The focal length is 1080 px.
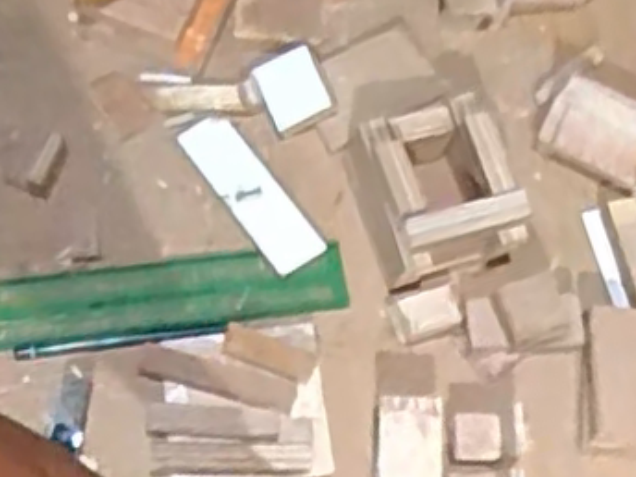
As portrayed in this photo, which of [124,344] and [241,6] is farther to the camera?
[241,6]

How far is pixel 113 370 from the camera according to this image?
2.174 feet

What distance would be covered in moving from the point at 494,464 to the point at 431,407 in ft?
0.171

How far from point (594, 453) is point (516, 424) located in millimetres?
66

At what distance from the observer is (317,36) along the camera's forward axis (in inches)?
29.77

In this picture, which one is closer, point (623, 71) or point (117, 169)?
point (117, 169)

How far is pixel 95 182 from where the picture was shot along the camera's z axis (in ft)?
2.325

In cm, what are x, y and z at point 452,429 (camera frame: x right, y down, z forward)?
(8.2, 11.8, 67.1)

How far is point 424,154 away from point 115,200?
20.6 centimetres

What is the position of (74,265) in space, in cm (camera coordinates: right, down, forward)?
(-15.6, 1.7, 68.7)

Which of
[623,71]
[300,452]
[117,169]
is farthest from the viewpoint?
[623,71]

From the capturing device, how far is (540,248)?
74.8 centimetres

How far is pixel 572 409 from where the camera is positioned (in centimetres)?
69.7

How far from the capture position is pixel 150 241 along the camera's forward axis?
0.700 meters

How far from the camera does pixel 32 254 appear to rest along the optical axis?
68.8 centimetres

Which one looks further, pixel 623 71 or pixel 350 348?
pixel 623 71

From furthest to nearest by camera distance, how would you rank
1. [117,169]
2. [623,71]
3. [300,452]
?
1. [623,71]
2. [117,169]
3. [300,452]

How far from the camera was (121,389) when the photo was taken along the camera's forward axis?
0.659m

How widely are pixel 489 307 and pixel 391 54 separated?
19.8 cm

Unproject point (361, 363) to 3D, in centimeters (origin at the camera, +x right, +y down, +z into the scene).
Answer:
(2.8, 8.1, 70.4)

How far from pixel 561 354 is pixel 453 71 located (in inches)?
8.35

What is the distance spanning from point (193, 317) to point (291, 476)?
11.7 centimetres

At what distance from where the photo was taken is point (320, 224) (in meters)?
0.738
